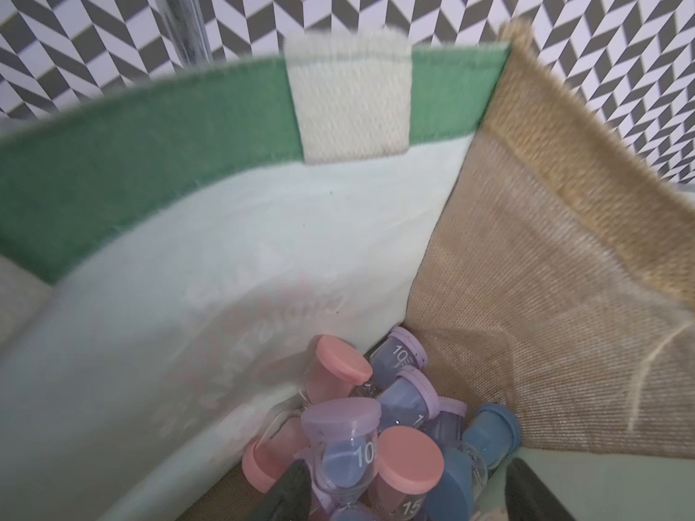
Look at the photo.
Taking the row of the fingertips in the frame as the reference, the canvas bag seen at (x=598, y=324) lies above it.
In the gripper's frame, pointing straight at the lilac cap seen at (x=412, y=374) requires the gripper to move down.
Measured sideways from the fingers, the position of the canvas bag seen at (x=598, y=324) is 0.095 metres right.
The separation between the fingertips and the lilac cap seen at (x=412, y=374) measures 0.148 metres.
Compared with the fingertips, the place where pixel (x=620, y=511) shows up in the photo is lower.
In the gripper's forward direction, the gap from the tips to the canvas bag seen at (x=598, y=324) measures 0.056 metres.
